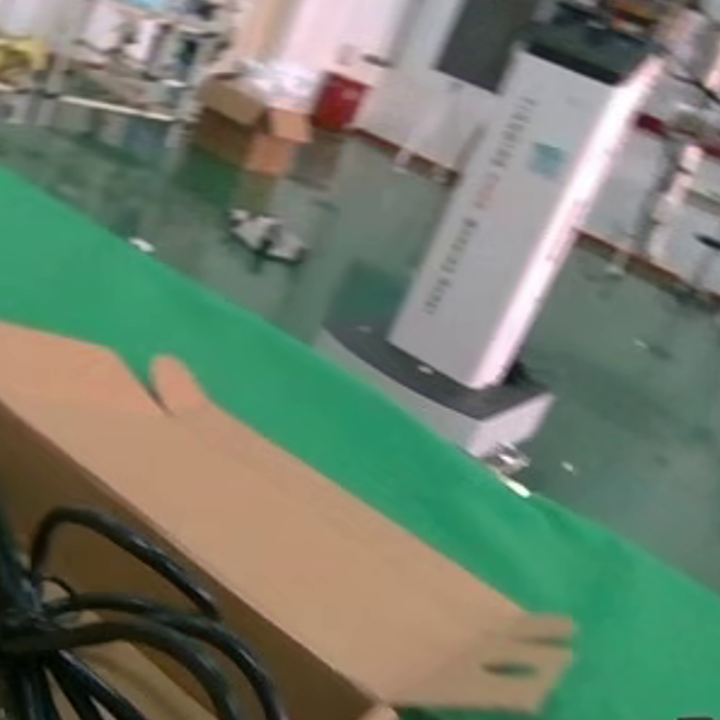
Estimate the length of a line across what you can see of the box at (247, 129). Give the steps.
Physical span ~ 60.7 cm
Endpoints: (204, 110), (296, 152)
Span in pixels = sqrt((296 - 204)**2 + (152 - 110)**2) = 101 px
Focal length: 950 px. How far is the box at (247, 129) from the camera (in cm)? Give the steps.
Depth = focal length * physical span / span in pixels = 950 * 60.7 / 101 = 570.9 cm
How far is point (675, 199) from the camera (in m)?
2.626
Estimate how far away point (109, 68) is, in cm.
548.8
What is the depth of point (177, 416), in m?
0.596
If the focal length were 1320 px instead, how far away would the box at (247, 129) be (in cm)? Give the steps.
Depth = focal length * physical span / span in pixels = 1320 * 60.7 / 101 = 793.3 cm
